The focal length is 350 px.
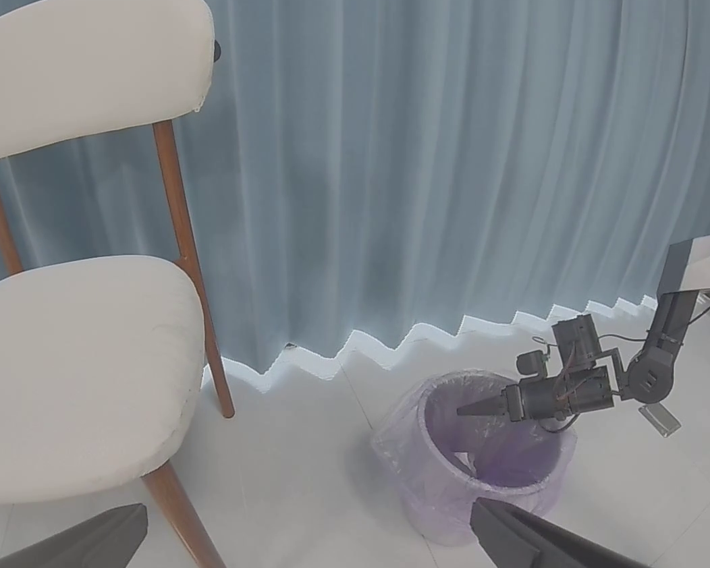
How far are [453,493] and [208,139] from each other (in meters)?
0.72

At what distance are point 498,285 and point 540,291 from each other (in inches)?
5.80

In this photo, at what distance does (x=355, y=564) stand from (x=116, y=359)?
1.773 ft

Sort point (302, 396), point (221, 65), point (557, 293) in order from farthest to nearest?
1. point (557, 293)
2. point (302, 396)
3. point (221, 65)

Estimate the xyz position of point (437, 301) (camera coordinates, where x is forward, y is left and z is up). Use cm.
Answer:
(103.3, -24.2, -4.9)

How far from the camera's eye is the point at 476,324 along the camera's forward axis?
107.0 cm

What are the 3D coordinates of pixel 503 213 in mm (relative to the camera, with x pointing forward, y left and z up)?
(896, -388, 188)

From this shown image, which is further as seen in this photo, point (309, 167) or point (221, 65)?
point (309, 167)

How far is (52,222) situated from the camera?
503mm

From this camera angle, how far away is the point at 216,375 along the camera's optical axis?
658 millimetres

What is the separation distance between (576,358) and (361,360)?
637 millimetres

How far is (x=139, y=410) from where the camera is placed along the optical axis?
0.20 meters

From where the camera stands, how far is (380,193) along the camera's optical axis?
0.81 m

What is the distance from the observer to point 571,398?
1.465ft

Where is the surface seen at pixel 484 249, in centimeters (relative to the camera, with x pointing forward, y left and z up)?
(95.1, -35.5, 9.9)

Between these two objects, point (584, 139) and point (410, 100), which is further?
point (584, 139)

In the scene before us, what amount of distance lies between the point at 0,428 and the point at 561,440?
2.219 ft

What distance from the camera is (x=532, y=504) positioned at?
41.4cm

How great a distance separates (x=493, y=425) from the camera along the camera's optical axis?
588 millimetres

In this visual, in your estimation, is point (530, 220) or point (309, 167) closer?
point (309, 167)

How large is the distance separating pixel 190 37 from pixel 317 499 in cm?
77.4

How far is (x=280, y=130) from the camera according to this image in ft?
2.14

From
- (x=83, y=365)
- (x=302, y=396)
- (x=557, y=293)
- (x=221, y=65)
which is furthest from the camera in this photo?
(x=557, y=293)
